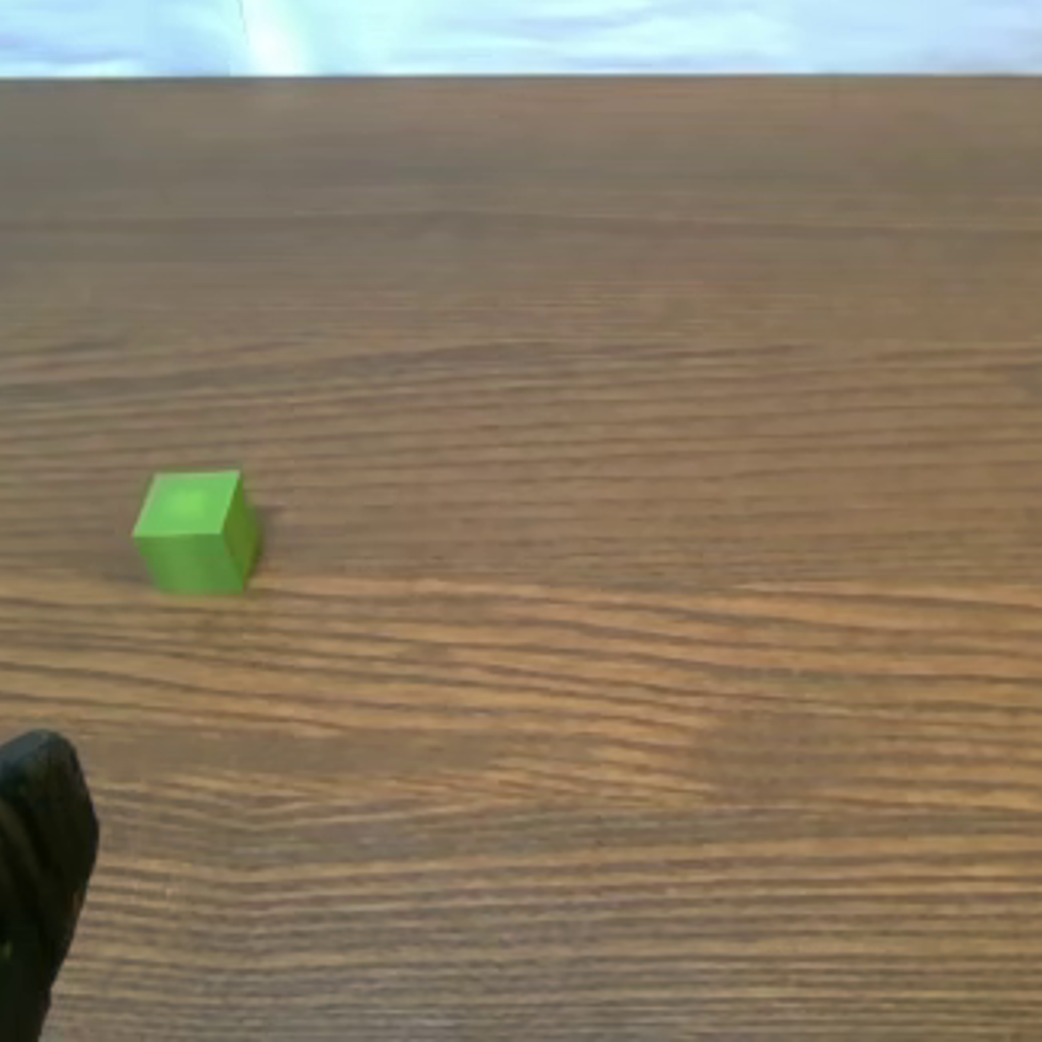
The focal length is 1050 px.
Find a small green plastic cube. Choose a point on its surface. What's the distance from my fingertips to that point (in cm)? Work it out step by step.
Where the fingertips would meet: pixel (599, 799), depth ≈ 9.9 cm
Small green plastic cube: pixel (199, 528), depth ≈ 30.9 cm
Ahead = object depth - fingertip depth = 30.9 - 9.9 = 21.0 cm
Right of the fingertips ≈ -11.7 cm
Down from the fingertips ≈ -1.5 cm
Straight-line distance = √(ahead² + right² + down²) = √(21.0² + (-11.7)² + (-1.5)²) = 24.1 cm
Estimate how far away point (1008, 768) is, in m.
0.270
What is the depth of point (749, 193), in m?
0.497
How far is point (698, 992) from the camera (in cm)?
22.9
